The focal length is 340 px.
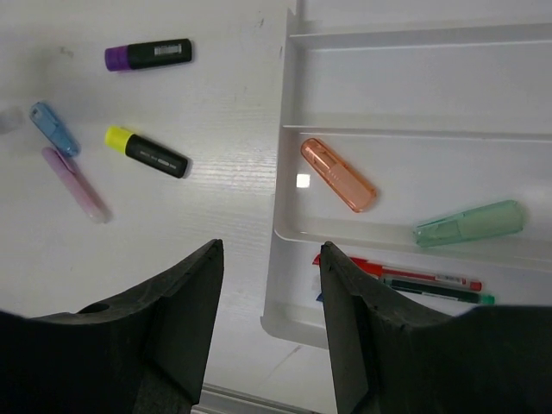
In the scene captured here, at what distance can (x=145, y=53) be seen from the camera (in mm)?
369

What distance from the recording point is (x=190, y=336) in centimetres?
10.0

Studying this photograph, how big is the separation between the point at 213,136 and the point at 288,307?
19.8cm

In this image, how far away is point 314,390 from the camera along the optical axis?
1.157ft

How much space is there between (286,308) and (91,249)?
0.265m

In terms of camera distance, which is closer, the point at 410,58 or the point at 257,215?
the point at 410,58

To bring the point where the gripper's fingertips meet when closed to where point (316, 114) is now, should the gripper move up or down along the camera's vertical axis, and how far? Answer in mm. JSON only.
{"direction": "up", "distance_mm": 106}

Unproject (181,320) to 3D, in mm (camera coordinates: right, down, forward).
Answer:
(-28, 31, 91)

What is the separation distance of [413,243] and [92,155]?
385mm

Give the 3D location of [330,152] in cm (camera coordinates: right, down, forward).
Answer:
(4.4, -4.9, 31.7)

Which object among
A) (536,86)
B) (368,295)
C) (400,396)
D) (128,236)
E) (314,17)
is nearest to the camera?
(400,396)

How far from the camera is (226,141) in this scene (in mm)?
362

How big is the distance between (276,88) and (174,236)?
201mm

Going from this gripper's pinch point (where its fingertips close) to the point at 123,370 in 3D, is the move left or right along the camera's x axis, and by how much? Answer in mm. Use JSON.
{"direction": "left", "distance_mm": 23}

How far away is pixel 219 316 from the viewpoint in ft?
1.247

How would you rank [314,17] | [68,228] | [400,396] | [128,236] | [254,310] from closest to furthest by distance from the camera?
[400,396] < [314,17] < [254,310] < [128,236] < [68,228]

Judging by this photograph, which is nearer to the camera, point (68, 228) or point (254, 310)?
point (254, 310)

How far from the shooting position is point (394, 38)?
0.970 feet

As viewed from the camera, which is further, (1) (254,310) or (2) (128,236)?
(2) (128,236)

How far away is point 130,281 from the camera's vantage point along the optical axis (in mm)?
414

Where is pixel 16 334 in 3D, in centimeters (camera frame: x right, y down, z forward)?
(-3.2, 1.6, 4.0)

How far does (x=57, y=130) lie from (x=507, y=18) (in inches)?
19.37

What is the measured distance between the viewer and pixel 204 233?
0.378 meters

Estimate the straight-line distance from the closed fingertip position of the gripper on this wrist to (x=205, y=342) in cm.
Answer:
4.8

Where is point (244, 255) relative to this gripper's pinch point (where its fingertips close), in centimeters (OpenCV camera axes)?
(-3.6, 3.6, 21.6)

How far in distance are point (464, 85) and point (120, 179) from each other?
380mm

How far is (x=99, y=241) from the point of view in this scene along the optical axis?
424mm
